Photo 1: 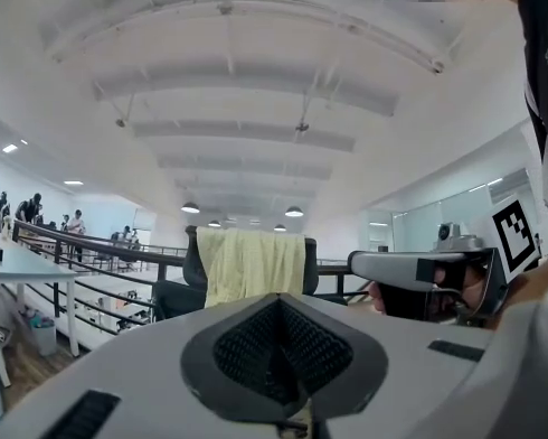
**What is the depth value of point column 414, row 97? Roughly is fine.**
1.8 metres.

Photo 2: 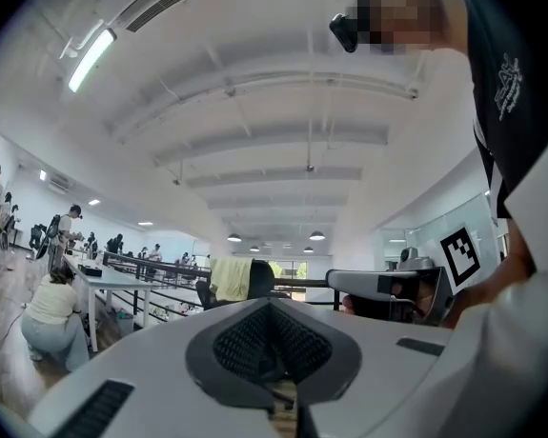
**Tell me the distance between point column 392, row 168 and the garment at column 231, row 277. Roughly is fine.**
They're about 3.5 metres apart.

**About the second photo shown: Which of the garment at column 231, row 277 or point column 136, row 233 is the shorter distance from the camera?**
The garment at column 231, row 277 is nearer the lens.

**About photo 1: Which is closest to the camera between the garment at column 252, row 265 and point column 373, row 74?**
The nearer one is the garment at column 252, row 265.

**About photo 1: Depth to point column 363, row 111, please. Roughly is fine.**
The camera is 2.6 metres from point column 363, row 111.

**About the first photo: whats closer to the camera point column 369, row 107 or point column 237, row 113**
Point column 369, row 107 is in front.

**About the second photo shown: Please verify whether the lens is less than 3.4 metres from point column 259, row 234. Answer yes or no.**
no

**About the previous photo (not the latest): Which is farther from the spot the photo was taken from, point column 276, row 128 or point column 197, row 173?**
Point column 197, row 173 is the more distant one.

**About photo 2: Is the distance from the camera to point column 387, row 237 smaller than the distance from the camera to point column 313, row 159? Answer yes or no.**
no

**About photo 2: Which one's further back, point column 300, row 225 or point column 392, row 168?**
Probably point column 300, row 225.

